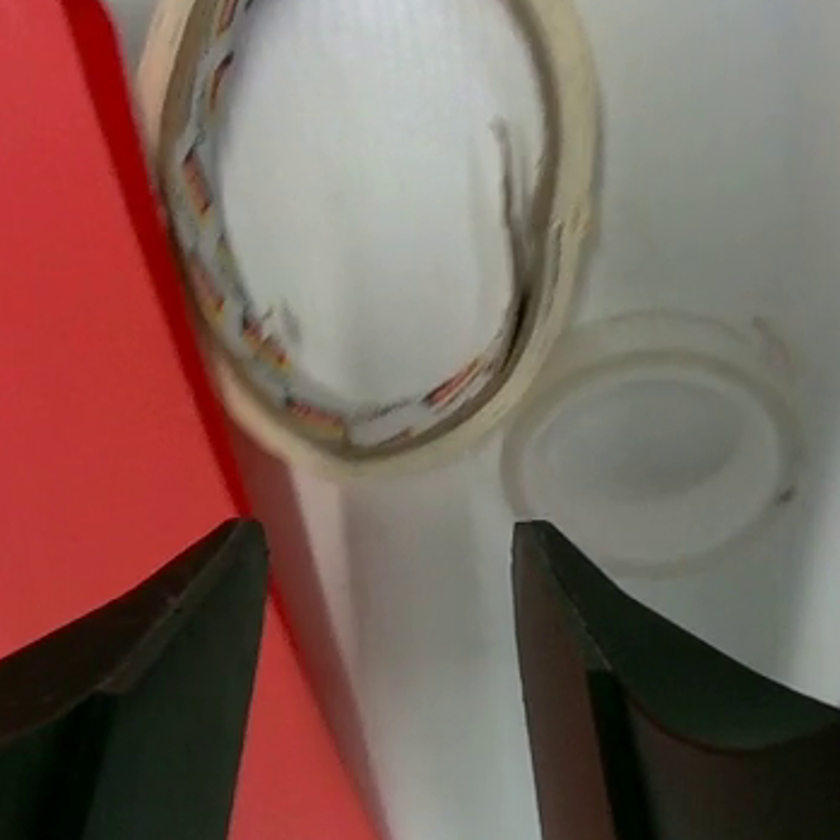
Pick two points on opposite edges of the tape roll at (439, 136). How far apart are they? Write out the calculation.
Physical span ≈ 7.3 cm
Edges: (162, 201), (598, 100)
Span in the image = √((598 - 162)² + (201 - 100)²) = 448 px
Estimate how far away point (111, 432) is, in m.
0.173
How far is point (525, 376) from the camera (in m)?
0.162
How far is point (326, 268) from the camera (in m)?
0.174
